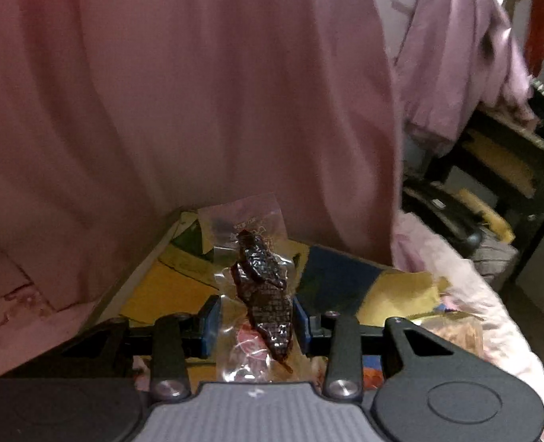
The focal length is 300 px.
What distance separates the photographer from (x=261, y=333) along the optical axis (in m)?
0.137

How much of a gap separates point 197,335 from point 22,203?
12.40 inches

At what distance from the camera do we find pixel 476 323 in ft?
0.543

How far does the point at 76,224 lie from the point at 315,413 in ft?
1.221

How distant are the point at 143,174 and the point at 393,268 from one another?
0.318m

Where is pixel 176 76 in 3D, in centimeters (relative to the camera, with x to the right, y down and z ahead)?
(-9.3, -14.5, 25.8)

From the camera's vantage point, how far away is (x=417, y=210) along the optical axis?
48.7cm

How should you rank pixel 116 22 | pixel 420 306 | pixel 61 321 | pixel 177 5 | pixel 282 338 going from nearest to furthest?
pixel 282 338
pixel 116 22
pixel 177 5
pixel 61 321
pixel 420 306

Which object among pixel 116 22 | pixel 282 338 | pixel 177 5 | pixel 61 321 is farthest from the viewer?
pixel 61 321

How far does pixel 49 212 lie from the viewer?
285 millimetres

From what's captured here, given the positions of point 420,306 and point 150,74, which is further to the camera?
point 420,306

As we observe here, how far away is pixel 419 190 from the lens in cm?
50.8

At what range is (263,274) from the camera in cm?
15.5

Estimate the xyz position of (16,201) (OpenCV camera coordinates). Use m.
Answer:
(-0.296, -0.026, 0.247)

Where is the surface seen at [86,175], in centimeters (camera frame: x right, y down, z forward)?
(-21.8, -5.6, 29.8)

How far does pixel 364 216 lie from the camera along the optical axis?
0.340 m

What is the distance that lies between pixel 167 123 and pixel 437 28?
565 millimetres

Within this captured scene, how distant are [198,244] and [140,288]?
0.314 ft

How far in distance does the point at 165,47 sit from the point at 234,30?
0.077m

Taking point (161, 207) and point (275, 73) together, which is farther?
point (161, 207)

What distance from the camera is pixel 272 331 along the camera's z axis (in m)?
0.137

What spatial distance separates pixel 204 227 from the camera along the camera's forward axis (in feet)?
1.220

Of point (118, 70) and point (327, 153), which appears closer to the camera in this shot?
point (118, 70)
